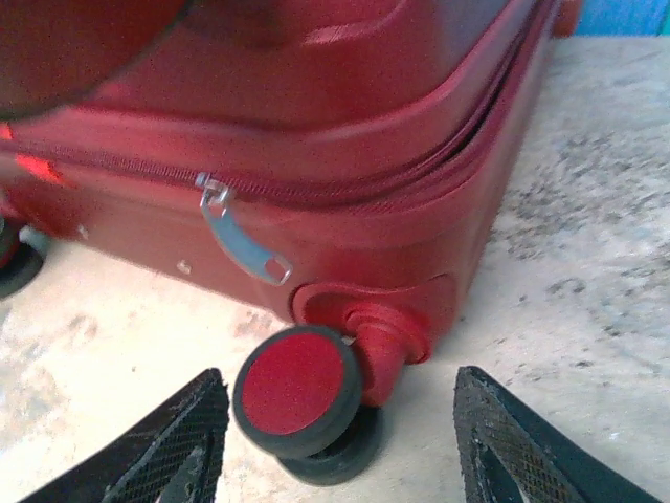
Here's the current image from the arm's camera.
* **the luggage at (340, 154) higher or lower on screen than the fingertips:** higher
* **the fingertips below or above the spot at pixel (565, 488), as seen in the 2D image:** above
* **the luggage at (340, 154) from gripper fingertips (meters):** 0.062
